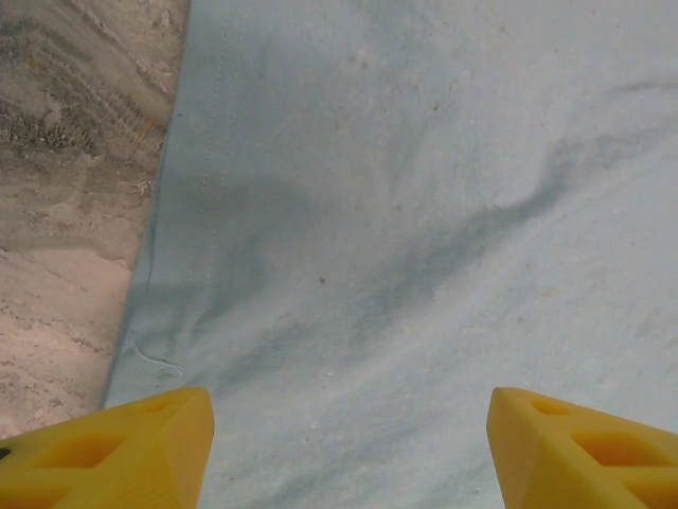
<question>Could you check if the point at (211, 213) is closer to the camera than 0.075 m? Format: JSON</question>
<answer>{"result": false}</answer>
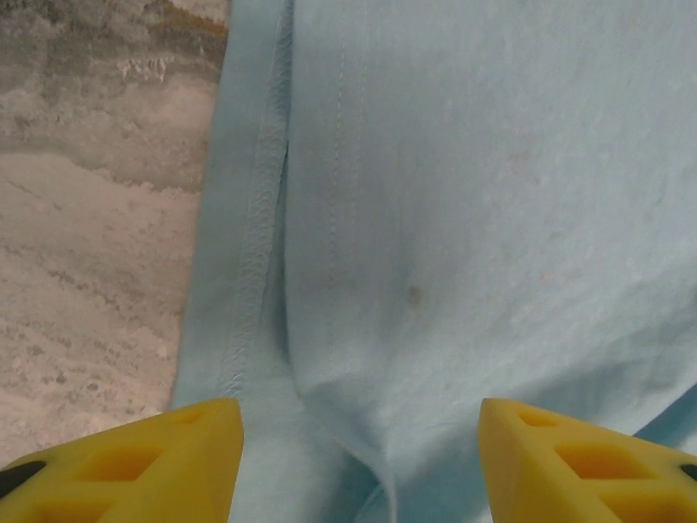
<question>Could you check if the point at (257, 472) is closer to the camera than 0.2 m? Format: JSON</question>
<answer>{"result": true}</answer>
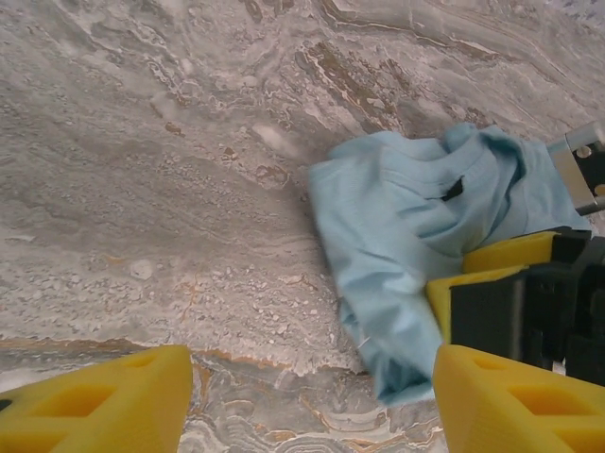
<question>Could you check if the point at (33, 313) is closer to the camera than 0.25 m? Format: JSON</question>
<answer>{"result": true}</answer>
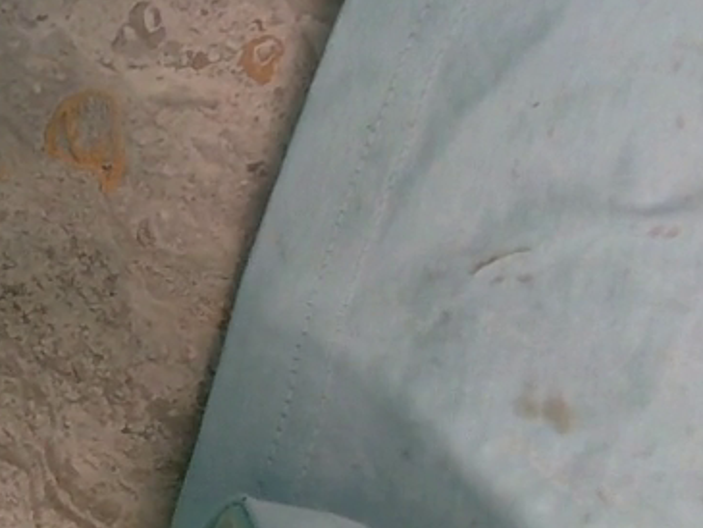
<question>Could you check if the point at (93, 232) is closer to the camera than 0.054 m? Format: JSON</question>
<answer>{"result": false}</answer>
